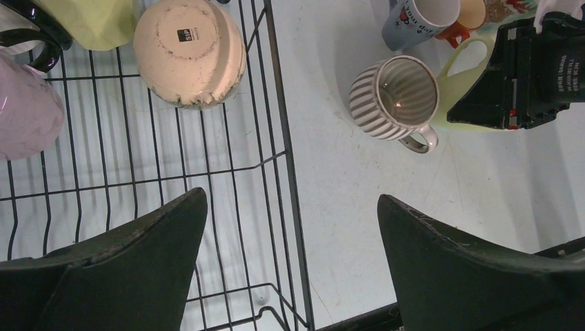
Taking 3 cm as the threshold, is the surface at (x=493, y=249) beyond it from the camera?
Yes.
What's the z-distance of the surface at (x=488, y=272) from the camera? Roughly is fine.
7 cm.
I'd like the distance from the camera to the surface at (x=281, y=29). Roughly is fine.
39 cm.
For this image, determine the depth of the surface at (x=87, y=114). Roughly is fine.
32 cm.
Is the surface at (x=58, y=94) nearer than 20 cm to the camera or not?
No.
